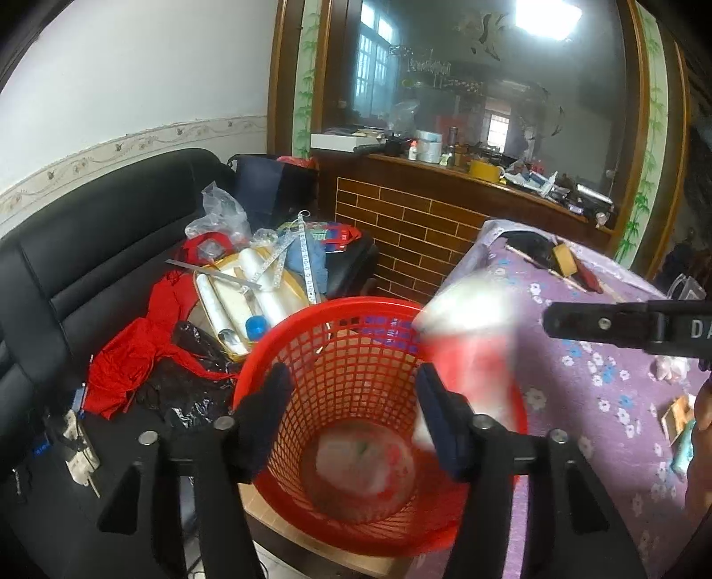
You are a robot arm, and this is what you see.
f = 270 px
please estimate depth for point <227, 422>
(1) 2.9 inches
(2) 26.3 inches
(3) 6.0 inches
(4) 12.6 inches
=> 1
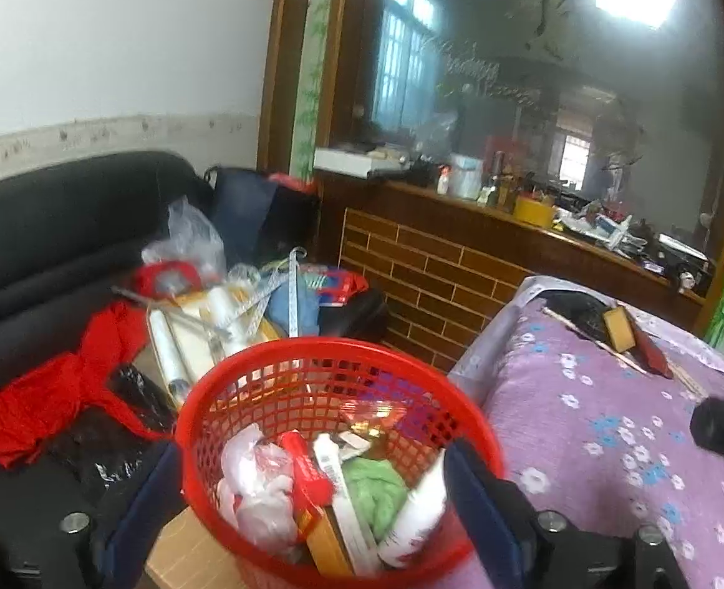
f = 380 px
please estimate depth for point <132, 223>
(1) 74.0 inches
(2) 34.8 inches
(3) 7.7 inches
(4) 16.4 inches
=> 2
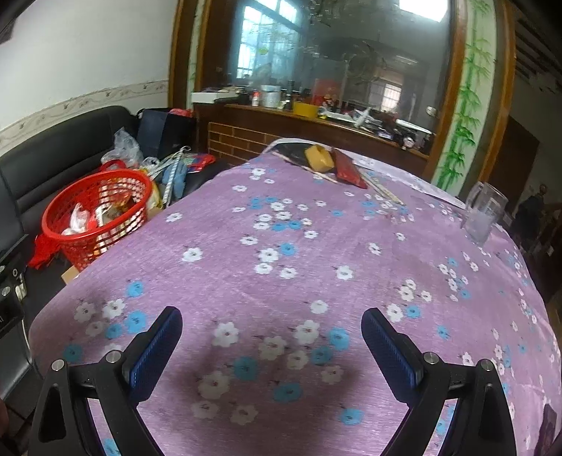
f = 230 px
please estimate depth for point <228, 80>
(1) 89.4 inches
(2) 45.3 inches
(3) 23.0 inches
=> 2
